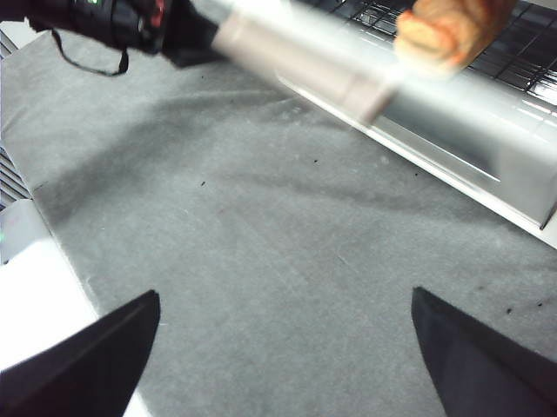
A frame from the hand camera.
Q1. As the gripper's camera sees it, which way, up or down, to aim at the golden-orange bread @ (444, 32)?
A1. up

Q2. From the tips of the fingers, how far forward along the approach axis is the golden-orange bread @ (444, 32)?
A2. around 18.7 centimeters

Q3. Left or right of the claw is the golden-orange bread @ (444, 32)?
A3. right

